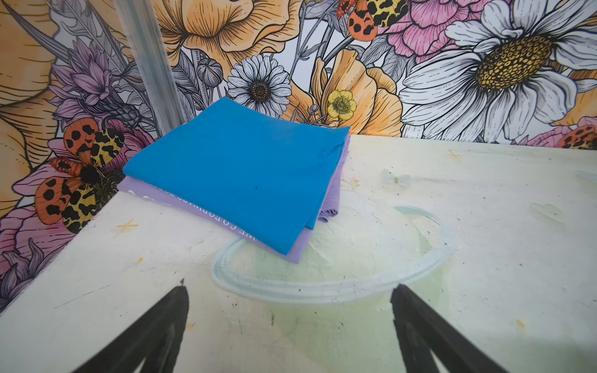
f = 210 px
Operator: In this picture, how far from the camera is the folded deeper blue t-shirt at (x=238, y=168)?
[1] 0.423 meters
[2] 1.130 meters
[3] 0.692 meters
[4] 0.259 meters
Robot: 4
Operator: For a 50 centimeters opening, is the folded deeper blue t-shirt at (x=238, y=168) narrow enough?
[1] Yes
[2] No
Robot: 1
